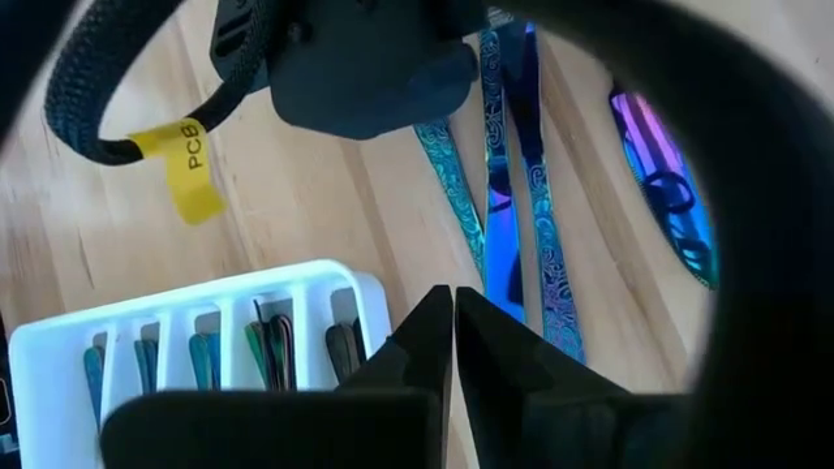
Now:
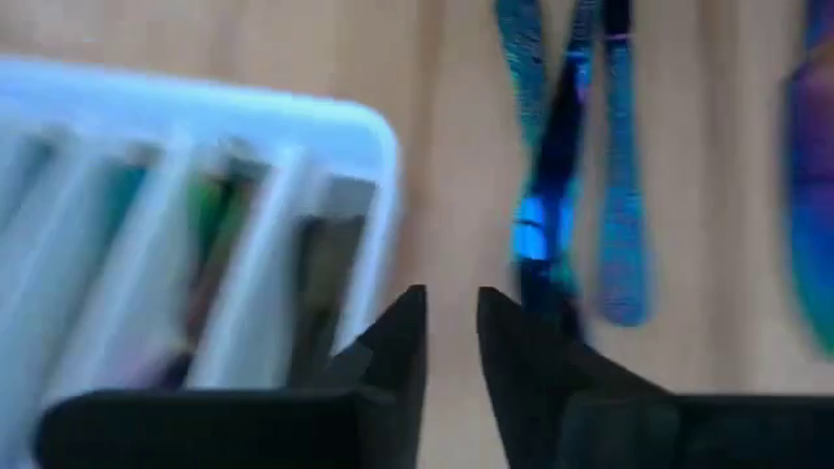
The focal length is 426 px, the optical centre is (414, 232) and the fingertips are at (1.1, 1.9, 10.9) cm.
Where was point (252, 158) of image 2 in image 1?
[279, 299]
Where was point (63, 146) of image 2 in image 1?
[158, 337]
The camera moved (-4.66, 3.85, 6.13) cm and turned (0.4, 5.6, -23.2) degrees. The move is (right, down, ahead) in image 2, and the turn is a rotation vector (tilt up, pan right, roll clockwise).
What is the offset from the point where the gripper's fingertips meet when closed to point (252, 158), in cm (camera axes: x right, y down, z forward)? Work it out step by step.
In image 1: (279, 299)
Lens distortion: small
Without the rotation = (279, 299) rotated by (-0.4, -5.6, 23.2) degrees = (216, 235)
Shift in y = 235 − 158 = 77 px
Pixels from centre = 235 − 232 = 3 px
Depth = (focal length × move down − pixels from centre × move ahead) ÷ shift = (426 × 3.85 − 3 × 6.13) ÷ 77 = (1640.1 − 18.39) ÷ 77 = 1621.71 ÷ 77 = 21.1 cm
Right of the camera = (x − centre x) × depth ÷ focal length = (252 − 414) × 21.1 ÷ 426 = -8.0 cm
Down from the camera = (y − centre y) × depth ÷ focal length = (158 − 232) × 21.1 ÷ 426 = -3.7 cm
From the fingertips = (right, down, depth) − fingertips = (-8.0, -3.7, 21.1) − (1.1, 1.9, 10.9) = (-9.1, -5.6, 10.2) cm
If I closed now, would that point be between the fingertips? no
